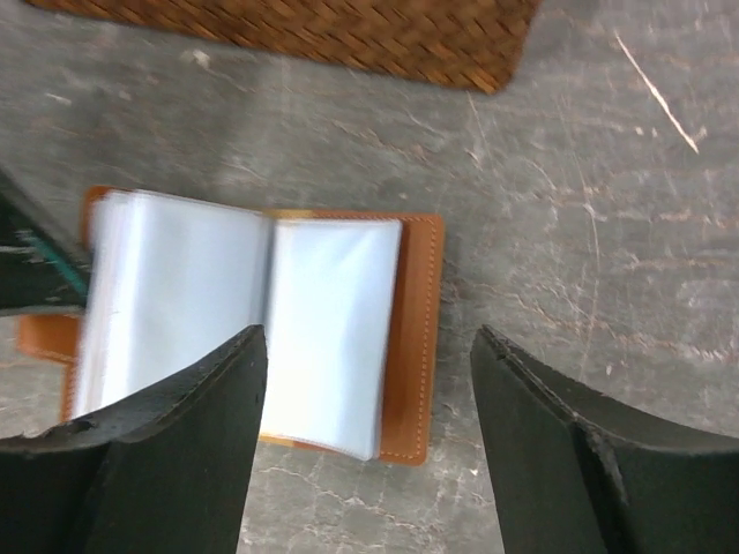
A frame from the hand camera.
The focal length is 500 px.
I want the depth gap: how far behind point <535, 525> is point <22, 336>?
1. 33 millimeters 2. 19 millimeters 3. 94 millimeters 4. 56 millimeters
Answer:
3. 94 millimeters
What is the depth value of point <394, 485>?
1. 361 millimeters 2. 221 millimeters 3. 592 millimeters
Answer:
2. 221 millimeters
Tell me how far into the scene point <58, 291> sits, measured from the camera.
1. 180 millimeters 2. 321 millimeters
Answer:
1. 180 millimeters
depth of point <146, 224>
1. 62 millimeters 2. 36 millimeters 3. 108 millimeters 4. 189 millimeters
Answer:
4. 189 millimeters
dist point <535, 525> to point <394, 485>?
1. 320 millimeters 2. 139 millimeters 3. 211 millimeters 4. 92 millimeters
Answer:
2. 139 millimeters
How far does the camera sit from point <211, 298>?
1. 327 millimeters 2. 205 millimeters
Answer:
2. 205 millimeters
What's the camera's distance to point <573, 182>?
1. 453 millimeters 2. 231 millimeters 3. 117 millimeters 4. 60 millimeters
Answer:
2. 231 millimeters
